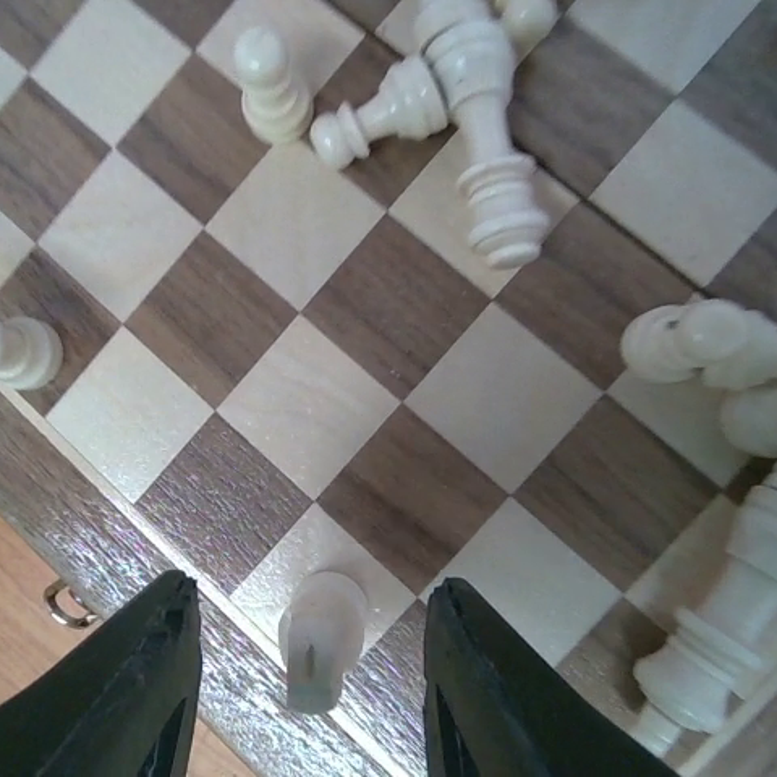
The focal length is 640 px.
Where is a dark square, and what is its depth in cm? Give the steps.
Position in the image: (413, 501)
Edges: (359, 452), (462, 544)
Span in the image = √((462 - 359)² + (544 - 452)²) = 138 px
Real span ≈ 3.0 cm
Distance = focal length × real span / span in the image = 640 × 3.0 / 138 = 13.9 cm
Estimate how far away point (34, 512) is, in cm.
15.2
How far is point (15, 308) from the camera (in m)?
0.15
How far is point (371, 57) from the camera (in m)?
0.14
